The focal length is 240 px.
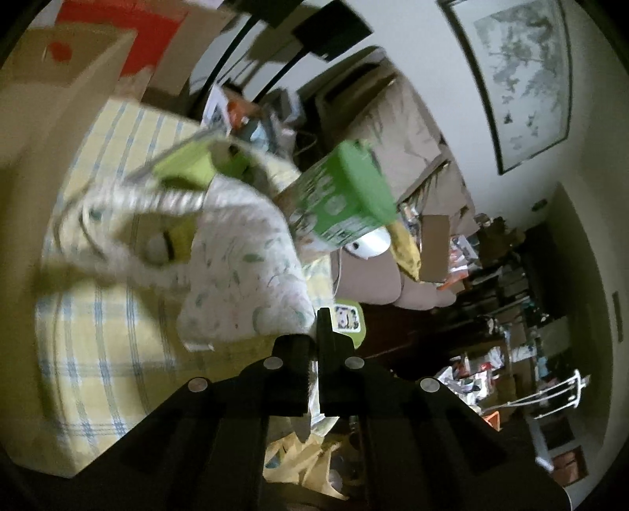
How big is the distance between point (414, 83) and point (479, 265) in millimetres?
2327

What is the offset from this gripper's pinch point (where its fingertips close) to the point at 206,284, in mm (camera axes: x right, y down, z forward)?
(-68, -14, 14)

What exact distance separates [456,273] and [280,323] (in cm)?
163.9

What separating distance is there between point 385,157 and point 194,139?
0.818 meters

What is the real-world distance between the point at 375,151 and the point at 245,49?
2.240 feet

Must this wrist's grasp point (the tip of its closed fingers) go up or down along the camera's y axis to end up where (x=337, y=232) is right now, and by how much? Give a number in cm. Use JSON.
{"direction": "up", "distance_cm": 5.6}

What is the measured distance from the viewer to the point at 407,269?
112.0 cm

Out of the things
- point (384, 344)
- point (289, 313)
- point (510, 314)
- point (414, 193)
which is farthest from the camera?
point (510, 314)

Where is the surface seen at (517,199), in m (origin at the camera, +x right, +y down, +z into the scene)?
(2.485, -0.651, 2.103)

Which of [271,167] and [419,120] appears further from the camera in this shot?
[419,120]

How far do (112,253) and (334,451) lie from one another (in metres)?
0.902

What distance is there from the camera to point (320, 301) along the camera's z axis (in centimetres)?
32.6

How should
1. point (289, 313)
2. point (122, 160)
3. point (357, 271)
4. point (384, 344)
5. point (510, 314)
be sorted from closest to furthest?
point (289, 313)
point (122, 160)
point (357, 271)
point (384, 344)
point (510, 314)

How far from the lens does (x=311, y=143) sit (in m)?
0.780

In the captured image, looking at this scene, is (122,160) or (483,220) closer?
(122,160)

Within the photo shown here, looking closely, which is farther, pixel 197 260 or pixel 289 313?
pixel 197 260

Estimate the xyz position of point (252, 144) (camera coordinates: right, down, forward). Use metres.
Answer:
(-0.162, -0.295, 0.598)

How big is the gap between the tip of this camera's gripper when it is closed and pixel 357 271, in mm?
688

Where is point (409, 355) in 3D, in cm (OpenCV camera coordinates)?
(78.8, 83.6, 174.5)

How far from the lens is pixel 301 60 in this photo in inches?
30.92

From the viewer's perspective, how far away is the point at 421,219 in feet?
3.864

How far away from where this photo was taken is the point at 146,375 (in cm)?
13.9

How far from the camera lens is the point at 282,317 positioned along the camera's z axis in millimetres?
110

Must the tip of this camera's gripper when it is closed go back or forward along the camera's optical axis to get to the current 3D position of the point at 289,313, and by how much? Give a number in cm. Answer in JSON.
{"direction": "back", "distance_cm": 2.0}

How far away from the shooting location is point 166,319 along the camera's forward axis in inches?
6.84

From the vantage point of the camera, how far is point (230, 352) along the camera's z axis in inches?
8.06
